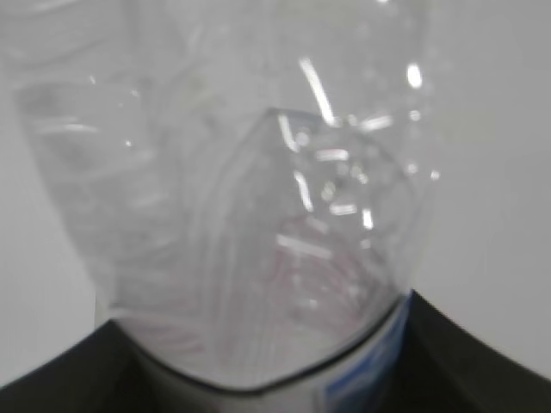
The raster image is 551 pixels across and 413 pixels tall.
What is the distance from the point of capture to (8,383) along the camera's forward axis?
0.332 meters

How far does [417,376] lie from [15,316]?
0.369m

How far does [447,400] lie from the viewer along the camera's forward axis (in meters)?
0.064

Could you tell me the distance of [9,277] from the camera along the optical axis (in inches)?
13.55

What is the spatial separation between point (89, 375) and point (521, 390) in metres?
0.067

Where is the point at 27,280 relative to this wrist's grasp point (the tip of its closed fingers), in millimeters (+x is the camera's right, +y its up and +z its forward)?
(-212, -51, 242)

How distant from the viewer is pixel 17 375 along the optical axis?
34.6 cm

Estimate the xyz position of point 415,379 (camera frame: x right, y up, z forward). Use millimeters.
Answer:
(25, -35, 78)

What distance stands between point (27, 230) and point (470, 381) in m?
0.382

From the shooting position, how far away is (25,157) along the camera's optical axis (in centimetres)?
33.9

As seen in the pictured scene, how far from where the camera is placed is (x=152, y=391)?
3.38 inches

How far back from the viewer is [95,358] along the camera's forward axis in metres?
0.074

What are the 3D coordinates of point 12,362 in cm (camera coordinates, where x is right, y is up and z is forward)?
(-21.2, -13.7, 33.9)

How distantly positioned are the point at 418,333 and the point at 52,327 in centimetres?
40.0

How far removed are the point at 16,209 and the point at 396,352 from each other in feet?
1.156

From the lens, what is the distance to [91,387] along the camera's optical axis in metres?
0.065

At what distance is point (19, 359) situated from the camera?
13.66 inches

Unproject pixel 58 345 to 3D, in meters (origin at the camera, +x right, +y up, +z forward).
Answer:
(-0.204, -0.144, 0.397)

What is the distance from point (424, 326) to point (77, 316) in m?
0.423
